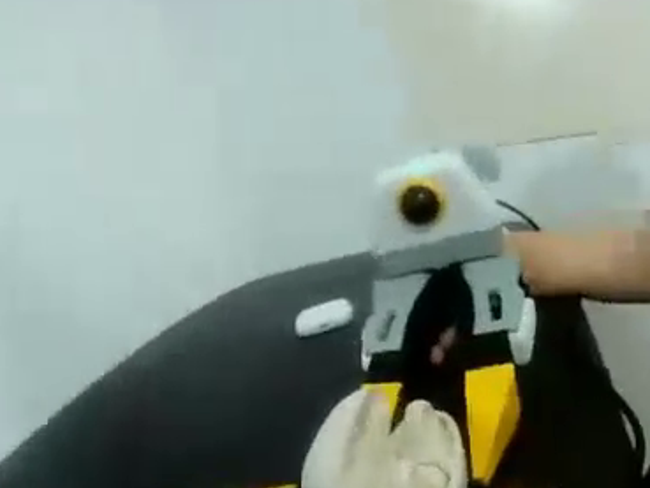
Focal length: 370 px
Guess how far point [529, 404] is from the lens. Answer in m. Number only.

0.158

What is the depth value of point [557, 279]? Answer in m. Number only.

0.263

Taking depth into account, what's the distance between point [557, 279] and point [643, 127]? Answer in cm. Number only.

54.3

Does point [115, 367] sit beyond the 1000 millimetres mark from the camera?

no

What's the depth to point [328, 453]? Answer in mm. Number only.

104

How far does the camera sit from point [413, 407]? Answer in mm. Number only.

131

